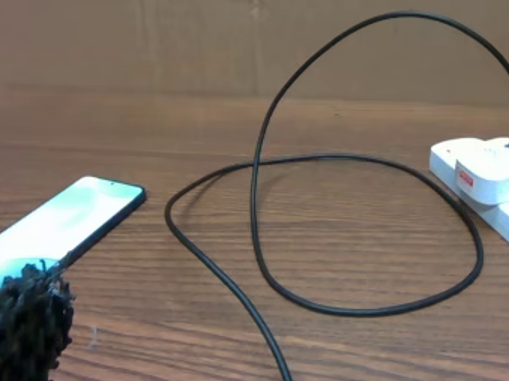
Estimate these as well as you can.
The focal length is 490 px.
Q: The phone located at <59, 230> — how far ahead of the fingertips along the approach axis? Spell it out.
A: twenty-four centimetres
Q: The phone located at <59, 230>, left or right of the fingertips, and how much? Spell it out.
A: twenty-one centimetres left
